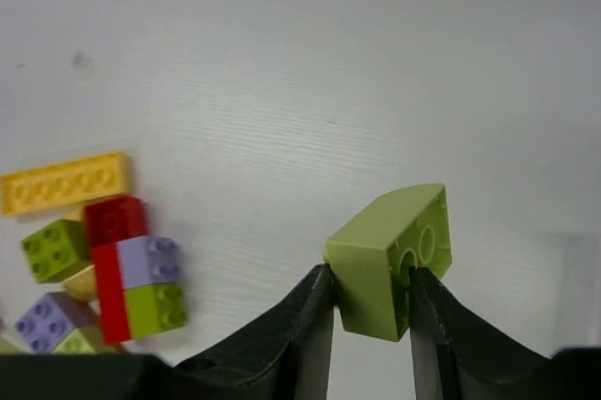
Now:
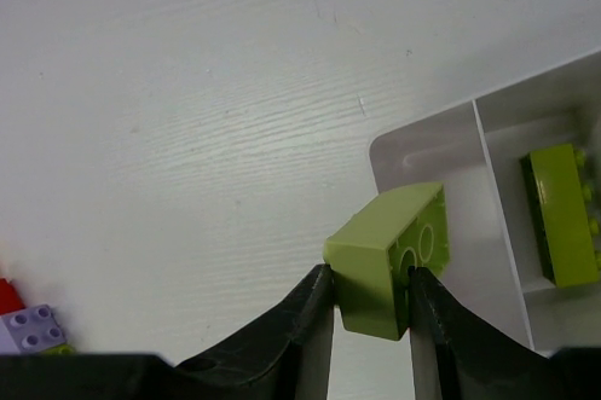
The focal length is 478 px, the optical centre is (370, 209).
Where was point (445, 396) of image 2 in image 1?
on the gripper
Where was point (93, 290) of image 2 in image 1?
[228, 246]
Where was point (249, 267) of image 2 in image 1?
hidden
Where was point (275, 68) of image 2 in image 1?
[487, 126]
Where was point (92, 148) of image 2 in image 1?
[283, 120]
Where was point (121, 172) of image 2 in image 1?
[304, 152]
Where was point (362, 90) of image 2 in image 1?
[556, 176]
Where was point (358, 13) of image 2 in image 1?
[576, 115]
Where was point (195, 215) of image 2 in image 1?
hidden
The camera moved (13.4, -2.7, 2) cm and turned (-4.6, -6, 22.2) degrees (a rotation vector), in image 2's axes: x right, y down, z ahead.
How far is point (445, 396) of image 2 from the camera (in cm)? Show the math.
Same point in image 1: it moves with the camera, so can't triangulate
Depth by eye ≈ 6.2 cm
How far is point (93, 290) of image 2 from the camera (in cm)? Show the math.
Same point in image 1: (228, 246)
Lens distortion: small
With the camera's turn undone = (228, 246) rotated by (4.6, 6, -22.2) degrees = (297, 248)
Disparity in x = 297 − 93 = 204 px
Pixels from centre = 297 − 370 = -73 px
Depth = (focal length × move right − pixels from centre × move ahead) ÷ disparity = (478 × 13.4 − (-73) × 2) ÷ 204 = (6405.2 − (-146)) ÷ 204 = 6551.2 ÷ 204 = 32.1 cm
